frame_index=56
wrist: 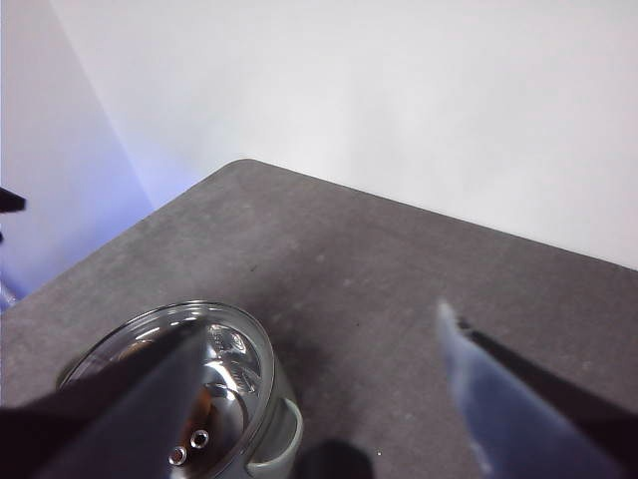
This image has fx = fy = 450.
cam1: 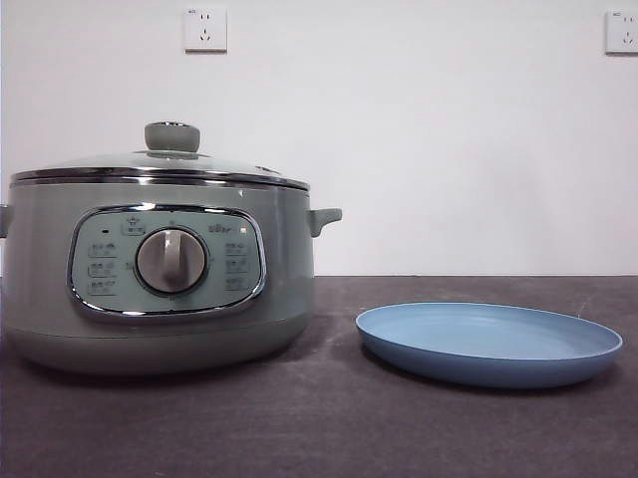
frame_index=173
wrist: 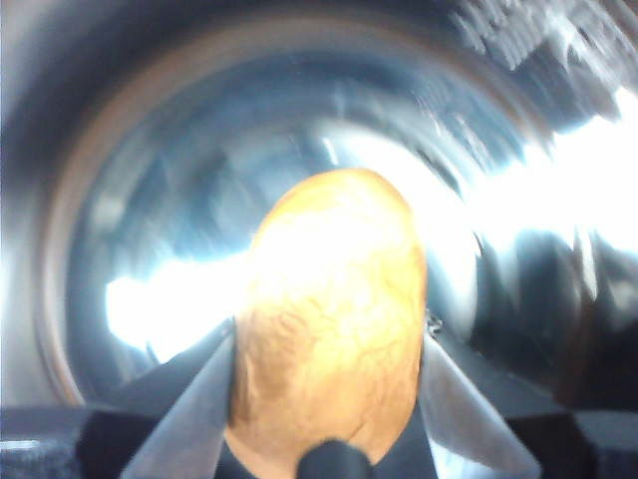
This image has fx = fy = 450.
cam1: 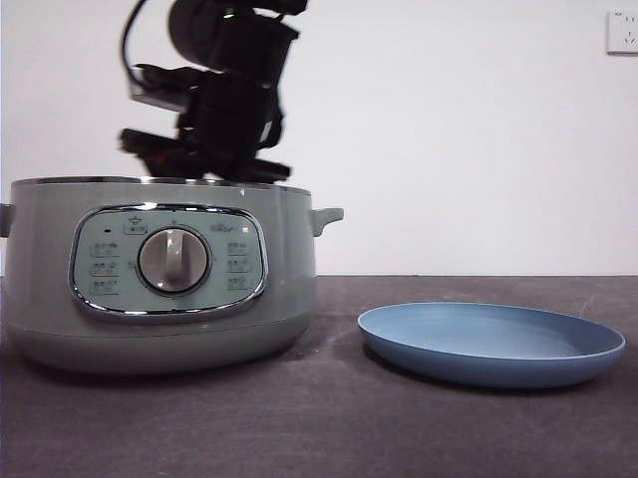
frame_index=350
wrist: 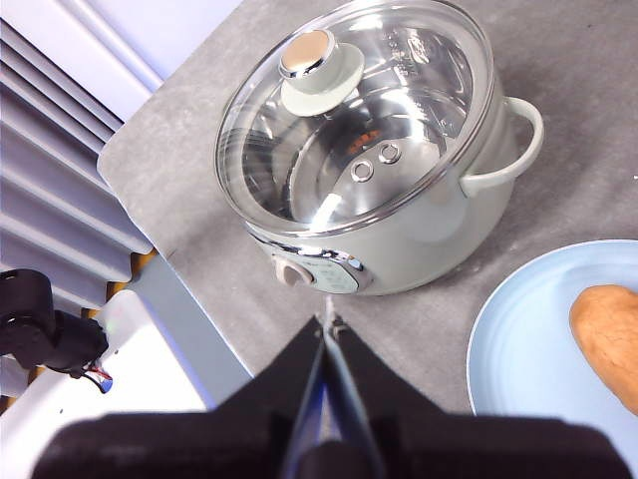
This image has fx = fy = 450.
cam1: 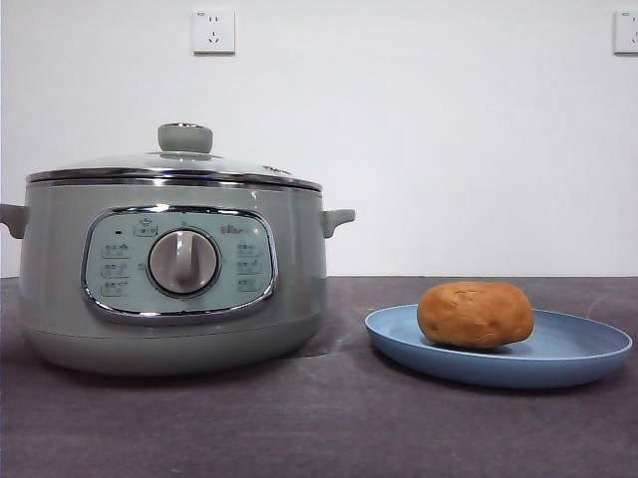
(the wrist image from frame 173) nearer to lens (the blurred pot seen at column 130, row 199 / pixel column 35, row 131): pixel column 35, row 131
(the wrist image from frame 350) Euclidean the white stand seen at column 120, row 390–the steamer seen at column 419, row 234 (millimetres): 399
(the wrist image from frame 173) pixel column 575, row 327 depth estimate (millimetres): 145
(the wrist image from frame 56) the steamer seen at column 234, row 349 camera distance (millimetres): 545
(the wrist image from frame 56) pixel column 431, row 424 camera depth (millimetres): 528
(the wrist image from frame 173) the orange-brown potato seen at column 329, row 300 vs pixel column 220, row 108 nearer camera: orange-brown potato seen at column 329, row 300
